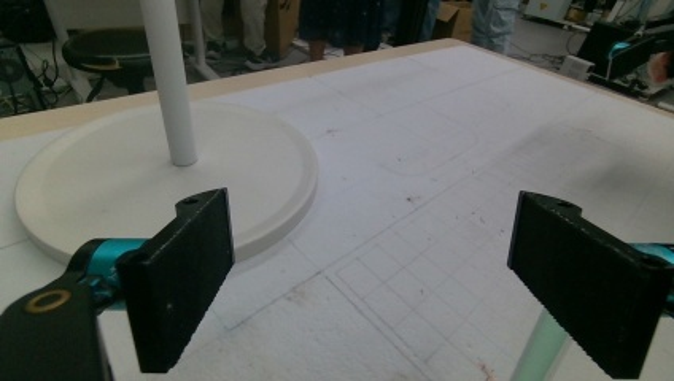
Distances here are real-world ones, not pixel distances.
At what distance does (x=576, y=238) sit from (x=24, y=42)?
9.375 feet

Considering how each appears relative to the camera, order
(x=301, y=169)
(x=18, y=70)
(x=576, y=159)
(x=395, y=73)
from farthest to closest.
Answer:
(x=18, y=70) → (x=395, y=73) → (x=576, y=159) → (x=301, y=169)

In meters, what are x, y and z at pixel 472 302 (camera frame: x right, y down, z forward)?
(0.083, 0.069, 0.211)

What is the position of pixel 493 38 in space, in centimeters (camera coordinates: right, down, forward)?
(91.9, -89.5, 201.9)

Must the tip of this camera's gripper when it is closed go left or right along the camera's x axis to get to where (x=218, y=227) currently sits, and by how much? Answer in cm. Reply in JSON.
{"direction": "left", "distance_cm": 4.2}

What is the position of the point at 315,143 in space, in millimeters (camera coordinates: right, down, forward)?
(-21, -45, 332)

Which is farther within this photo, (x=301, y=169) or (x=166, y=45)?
(x=301, y=169)

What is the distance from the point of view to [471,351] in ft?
0.608

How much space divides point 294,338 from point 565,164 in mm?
336

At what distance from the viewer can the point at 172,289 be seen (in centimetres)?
6.9

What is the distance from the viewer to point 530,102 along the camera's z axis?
0.490 metres

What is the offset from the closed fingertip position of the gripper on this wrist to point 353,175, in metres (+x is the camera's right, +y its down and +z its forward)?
(0.005, -0.021, 0.186)

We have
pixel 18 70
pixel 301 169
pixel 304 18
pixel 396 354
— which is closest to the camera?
pixel 396 354

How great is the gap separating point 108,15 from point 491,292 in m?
1.988

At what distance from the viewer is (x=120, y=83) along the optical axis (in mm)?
981

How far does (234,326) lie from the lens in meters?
0.181

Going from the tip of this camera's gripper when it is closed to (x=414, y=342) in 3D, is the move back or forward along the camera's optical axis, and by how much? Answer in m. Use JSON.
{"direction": "forward", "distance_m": 0.073}

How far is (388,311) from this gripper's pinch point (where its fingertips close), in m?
0.107

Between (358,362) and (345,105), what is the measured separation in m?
0.299

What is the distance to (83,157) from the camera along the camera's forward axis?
256mm

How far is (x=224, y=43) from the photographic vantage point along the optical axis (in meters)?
2.253

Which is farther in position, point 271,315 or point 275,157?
point 275,157

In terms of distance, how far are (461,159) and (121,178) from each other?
0.966 ft

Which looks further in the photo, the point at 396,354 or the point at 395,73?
the point at 395,73

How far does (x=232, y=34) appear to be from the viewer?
2307mm

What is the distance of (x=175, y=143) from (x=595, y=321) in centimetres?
25.6

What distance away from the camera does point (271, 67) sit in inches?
84.75
